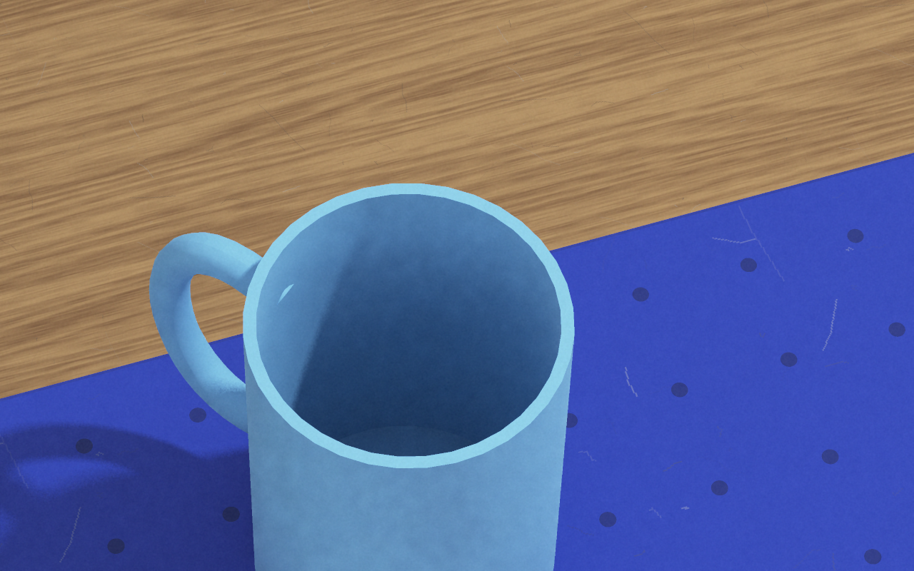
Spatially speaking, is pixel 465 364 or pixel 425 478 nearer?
pixel 425 478

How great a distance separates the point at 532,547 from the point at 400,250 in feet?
0.256

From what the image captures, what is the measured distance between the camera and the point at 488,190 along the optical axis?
83.78 inches

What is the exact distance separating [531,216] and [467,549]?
3.891 feet

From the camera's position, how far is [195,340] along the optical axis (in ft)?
3.258

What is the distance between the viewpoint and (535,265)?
0.932 meters

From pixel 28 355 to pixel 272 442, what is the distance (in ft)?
3.814

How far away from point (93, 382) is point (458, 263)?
0.128 meters

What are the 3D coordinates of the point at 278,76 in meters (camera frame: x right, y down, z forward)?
(-0.096, -0.112, 2.163)

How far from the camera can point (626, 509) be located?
3.360 ft

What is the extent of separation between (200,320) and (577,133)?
0.755 ft

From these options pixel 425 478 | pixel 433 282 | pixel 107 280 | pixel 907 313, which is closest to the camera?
pixel 425 478

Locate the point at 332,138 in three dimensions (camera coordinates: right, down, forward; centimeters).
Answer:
(-6.6, -7.8, 214.3)

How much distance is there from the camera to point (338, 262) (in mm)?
954

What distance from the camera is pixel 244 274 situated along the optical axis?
943mm

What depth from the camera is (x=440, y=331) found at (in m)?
0.988

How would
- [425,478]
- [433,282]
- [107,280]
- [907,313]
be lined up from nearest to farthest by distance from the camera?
[425,478] < [433,282] < [907,313] < [107,280]

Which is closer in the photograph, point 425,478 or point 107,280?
point 425,478

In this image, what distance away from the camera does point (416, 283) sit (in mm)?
970

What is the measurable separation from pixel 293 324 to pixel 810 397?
0.155 metres

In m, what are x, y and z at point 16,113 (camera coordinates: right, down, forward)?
(-0.235, -0.092, 2.147)

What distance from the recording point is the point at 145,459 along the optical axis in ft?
3.375
